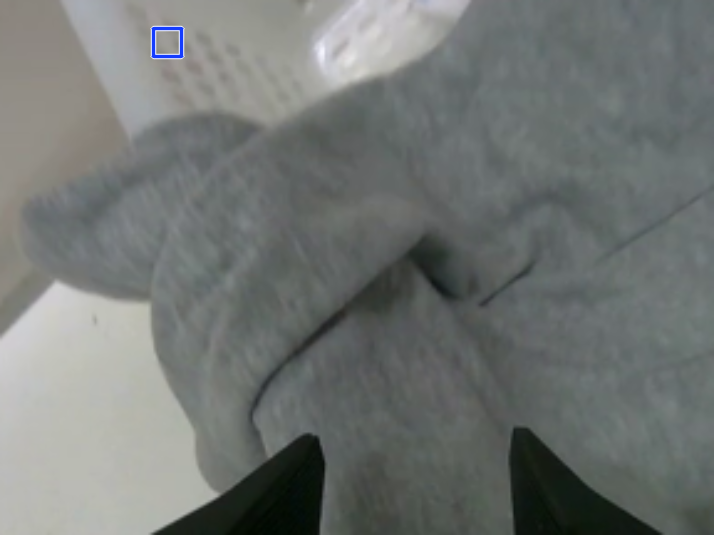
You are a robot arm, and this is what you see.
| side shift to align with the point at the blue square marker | 0.084 metres to the left |
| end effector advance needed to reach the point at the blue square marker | 0.150 metres |
